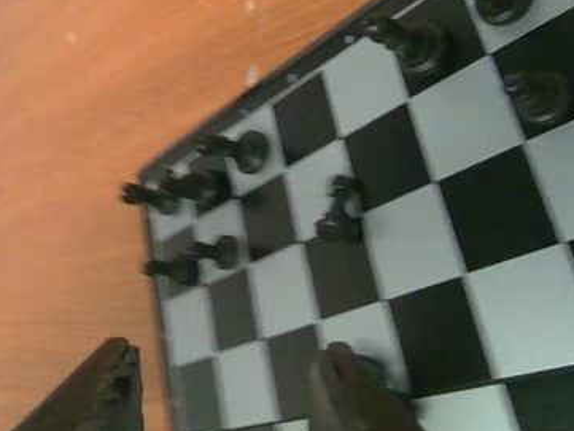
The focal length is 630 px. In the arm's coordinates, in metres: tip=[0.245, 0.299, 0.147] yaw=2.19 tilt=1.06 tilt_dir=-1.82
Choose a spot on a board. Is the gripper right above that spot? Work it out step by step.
Board: pixel (536, 285)
Spot straight below the gripper: (565, 340)
Offset right in the image ~ -0.006 m
Offset up in the image ~ 0.015 m
Image right, in the arm's axes = (cos(yaw), sin(yaw)) = (cos(2.19), sin(2.19)) = (-0.580, 0.814)
Image up, in the arm's axes = (-sin(yaw), cos(yaw)) = (-0.814, -0.580)
Move = offset right * image right + offset up * image up = -0.006 * (-0.580, 0.814) + 0.015 * (-0.814, -0.580) = (-0.009, -0.014) m
Goal = tip + move = (0.245, 0.299) + (-0.009, -0.014) = (0.236, 0.285) m
Length of the move = sqrt((-0.009)**2 + (-0.014)**2) = 0.017 m
Lined up (within 0.02 m)? 0.017 < 0.02, so yes
